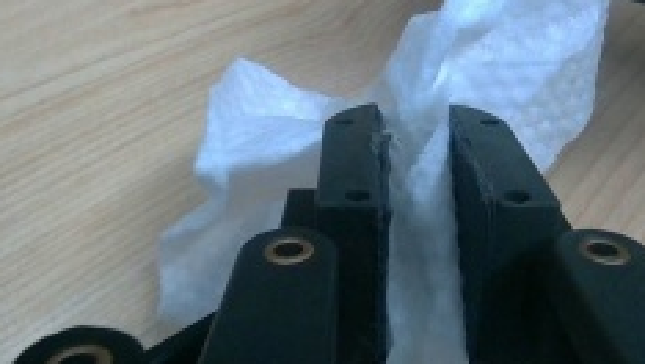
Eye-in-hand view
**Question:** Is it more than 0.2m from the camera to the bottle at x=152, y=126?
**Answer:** I'd need a view that shows the bottle, and this one doesn't.

**Question:** What distance separates the point at x=602, y=158 from the camera in metres? Tell me briefly.
**Answer:** Close to 0.177m.

**Question:** Are the camera and the point at x=147, y=81 more than 0.09m apart?
**Answer:** Yes

